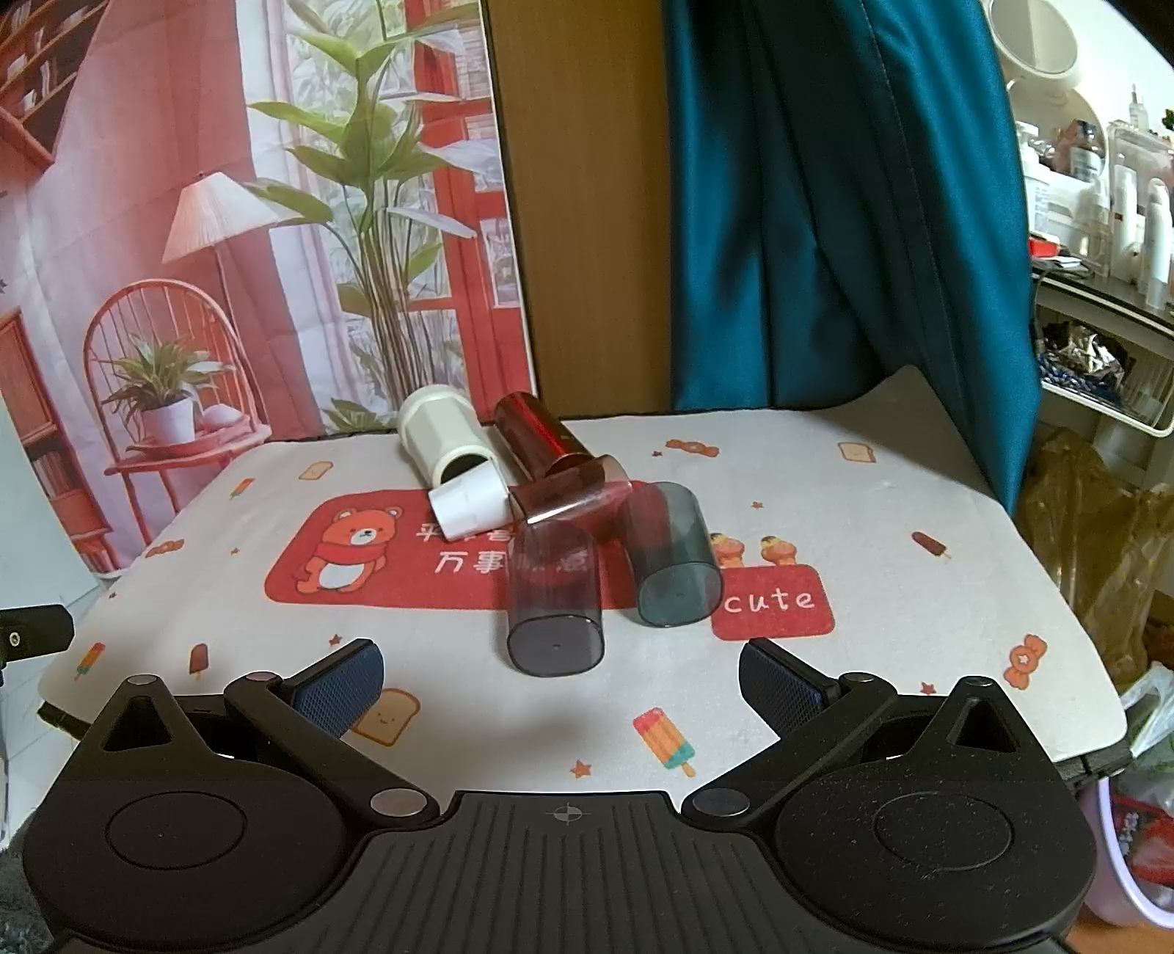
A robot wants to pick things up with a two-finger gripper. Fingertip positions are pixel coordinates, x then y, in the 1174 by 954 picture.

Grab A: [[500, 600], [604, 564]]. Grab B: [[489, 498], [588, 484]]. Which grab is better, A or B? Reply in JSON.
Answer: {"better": "A", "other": "finger_hits_object"}

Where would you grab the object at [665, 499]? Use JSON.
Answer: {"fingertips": [[500, 569], [611, 561]]}

